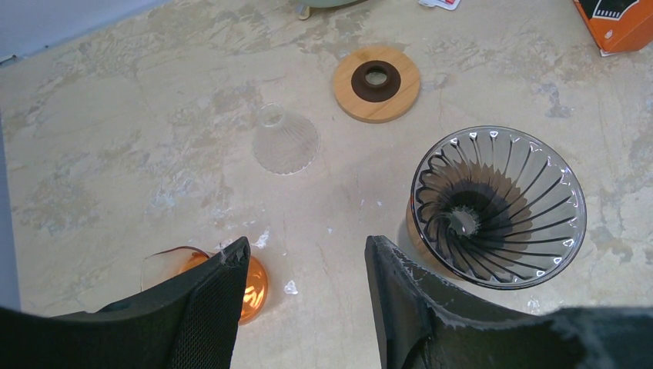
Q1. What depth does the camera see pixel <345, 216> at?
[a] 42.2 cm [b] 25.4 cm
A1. [a]

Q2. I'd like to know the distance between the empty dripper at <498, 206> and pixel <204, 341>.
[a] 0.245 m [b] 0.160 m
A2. [a]

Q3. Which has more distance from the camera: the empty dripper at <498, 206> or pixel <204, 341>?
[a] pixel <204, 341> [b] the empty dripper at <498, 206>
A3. [b]

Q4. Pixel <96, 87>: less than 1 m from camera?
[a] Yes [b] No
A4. [a]

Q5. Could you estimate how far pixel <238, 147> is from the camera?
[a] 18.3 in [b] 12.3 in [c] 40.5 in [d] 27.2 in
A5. [a]

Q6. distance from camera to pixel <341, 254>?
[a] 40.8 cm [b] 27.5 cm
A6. [a]

